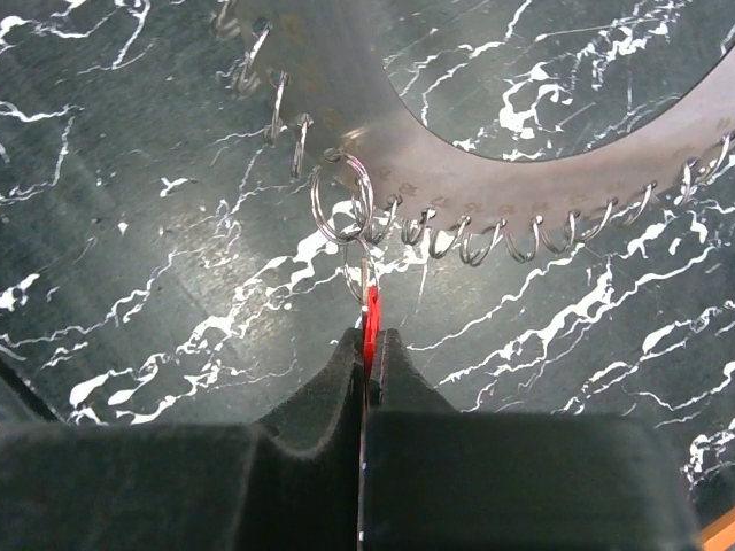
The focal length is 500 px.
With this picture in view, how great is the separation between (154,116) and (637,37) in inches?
10.90

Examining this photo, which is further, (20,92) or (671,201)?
(671,201)

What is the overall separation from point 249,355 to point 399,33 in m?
0.200

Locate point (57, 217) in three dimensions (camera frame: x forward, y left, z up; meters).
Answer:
(0.272, 0.162, 0.030)

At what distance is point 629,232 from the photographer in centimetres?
31.0

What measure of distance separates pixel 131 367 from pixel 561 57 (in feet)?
1.003

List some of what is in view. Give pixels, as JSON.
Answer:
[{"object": "small split ring", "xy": [342, 200]}, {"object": "red key", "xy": [371, 321]}]

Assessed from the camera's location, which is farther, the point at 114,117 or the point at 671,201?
the point at 671,201

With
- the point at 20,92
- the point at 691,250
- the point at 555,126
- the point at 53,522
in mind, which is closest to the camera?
the point at 53,522

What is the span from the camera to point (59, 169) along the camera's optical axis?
267 millimetres

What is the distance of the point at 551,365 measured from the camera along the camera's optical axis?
32.4 cm

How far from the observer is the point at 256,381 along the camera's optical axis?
30.4cm

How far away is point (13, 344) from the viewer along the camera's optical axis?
28.4 cm

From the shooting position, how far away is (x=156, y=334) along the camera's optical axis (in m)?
0.291

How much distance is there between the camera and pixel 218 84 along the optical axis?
266 mm

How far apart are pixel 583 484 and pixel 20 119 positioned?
31.0 centimetres

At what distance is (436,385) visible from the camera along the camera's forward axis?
31.8 cm

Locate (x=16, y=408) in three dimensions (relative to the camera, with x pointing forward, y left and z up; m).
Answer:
(0.294, 0.200, -0.076)
